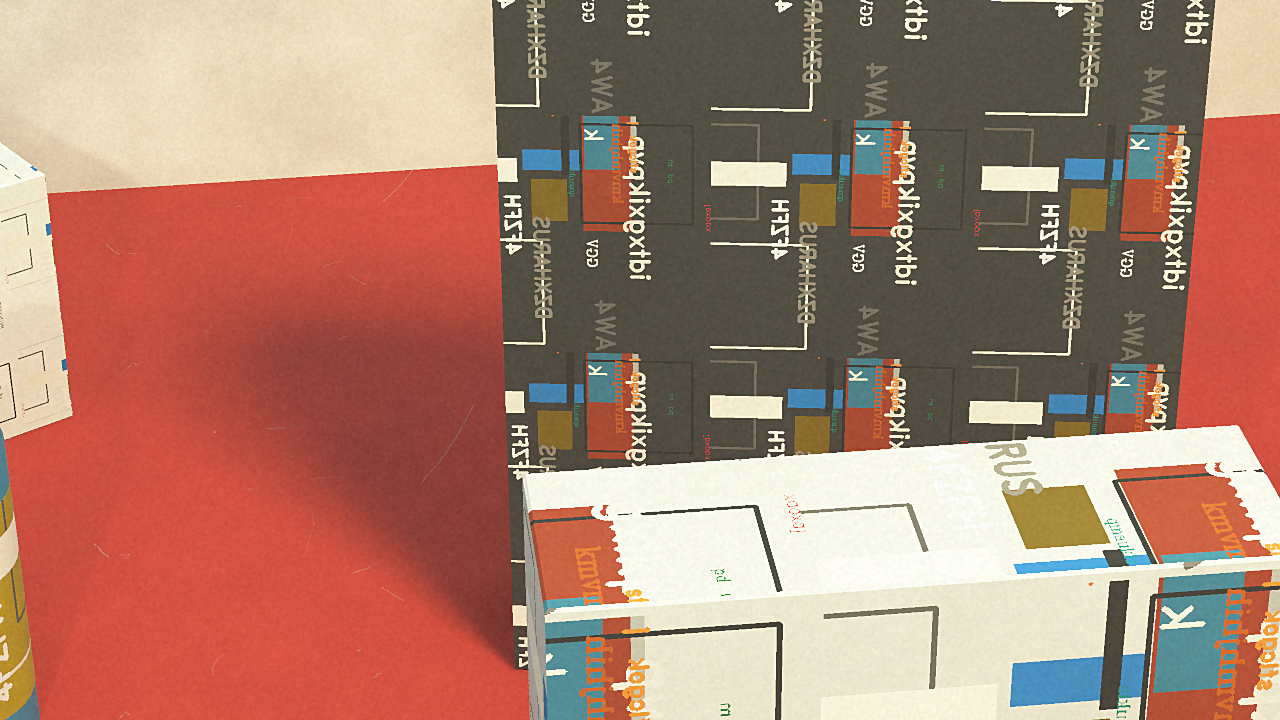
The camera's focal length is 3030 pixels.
What distance is point (863, 228) from the camera at?
A) 1.892 meters
B) 0.899 meters
C) 0.427 meters
B
So how far away from us is point (814, 113) in this picture?
A) 0.881 meters
B) 0.556 meters
A
How far does point (1073, 397) lie from the point of view of this shot?
A) 1.771 meters
B) 0.923 meters
B
Which one is farther, camera-wise: point (14, 411) or point (9, 493)?
A) point (9, 493)
B) point (14, 411)
B
I need to know which is nearer the camera, point (26, 323) or point (789, 424).
A) point (26, 323)
B) point (789, 424)
B
Say how far point (14, 411) is from point (789, 424).
A) 0.627 meters
B) 0.089 meters
C) 0.327 meters
D) 0.171 meters
C
